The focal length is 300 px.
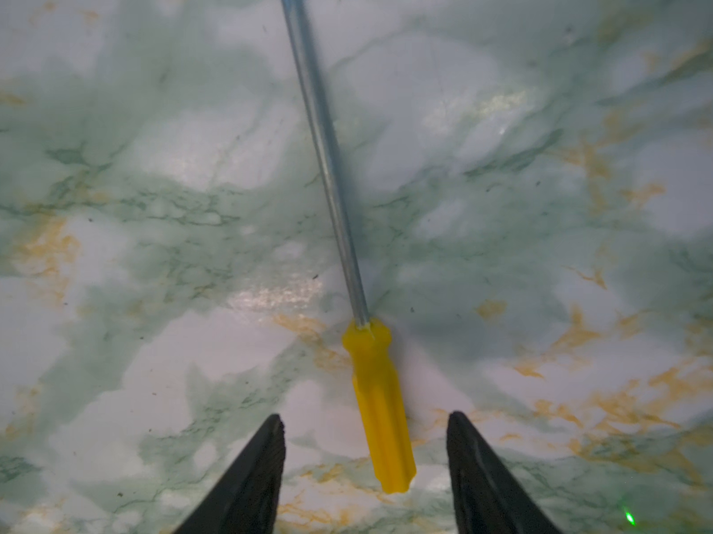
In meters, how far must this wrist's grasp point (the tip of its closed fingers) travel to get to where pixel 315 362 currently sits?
0.03

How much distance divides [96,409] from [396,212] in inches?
6.59

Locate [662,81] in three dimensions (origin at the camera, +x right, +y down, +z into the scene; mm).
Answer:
(84, -48, 85)

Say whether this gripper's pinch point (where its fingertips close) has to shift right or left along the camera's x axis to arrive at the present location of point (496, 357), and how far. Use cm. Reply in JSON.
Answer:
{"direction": "right", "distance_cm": 5.7}

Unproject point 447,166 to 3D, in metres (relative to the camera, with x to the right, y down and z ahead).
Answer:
(0.028, -0.030, 0.095)

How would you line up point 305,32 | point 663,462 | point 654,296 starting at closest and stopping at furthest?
point 305,32 → point 654,296 → point 663,462

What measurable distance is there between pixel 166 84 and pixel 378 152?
0.225 feet

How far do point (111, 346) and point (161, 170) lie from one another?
0.263 ft

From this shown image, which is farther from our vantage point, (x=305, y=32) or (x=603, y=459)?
(x=603, y=459)

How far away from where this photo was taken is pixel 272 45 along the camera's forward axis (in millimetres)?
85

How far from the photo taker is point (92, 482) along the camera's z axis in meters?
0.16

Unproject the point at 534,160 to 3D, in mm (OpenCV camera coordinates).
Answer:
(54, -30, 93)

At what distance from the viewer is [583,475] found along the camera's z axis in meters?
0.14

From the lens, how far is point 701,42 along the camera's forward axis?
8.1cm

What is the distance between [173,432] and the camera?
0.14 metres

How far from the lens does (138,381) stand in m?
0.13

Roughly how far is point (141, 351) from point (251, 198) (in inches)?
3.34

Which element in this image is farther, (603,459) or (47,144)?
(603,459)

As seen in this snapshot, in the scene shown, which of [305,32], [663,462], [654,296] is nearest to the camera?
[305,32]

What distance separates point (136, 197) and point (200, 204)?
0.077 ft

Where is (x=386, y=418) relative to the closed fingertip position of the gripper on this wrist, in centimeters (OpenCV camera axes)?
(1.4, 0.4, 1.9)

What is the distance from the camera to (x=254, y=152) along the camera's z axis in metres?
0.10

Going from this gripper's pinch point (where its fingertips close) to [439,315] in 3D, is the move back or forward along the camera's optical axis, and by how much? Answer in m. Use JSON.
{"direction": "forward", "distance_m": 0.017}

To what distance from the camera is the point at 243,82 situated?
8.9 cm

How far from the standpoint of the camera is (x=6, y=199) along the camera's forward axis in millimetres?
106

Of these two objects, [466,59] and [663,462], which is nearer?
[466,59]

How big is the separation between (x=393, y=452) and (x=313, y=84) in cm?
12.4
